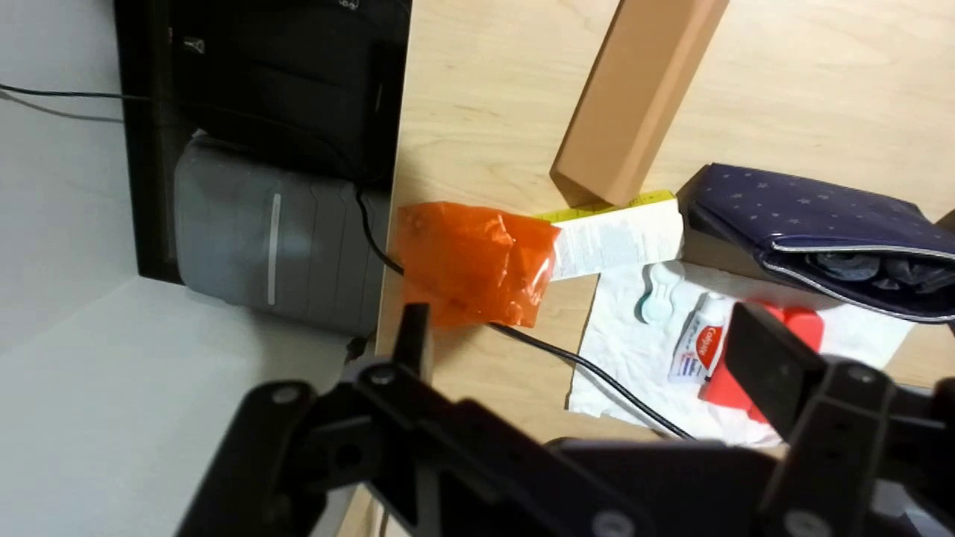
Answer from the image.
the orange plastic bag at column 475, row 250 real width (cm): 9.7
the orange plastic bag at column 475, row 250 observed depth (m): 0.454
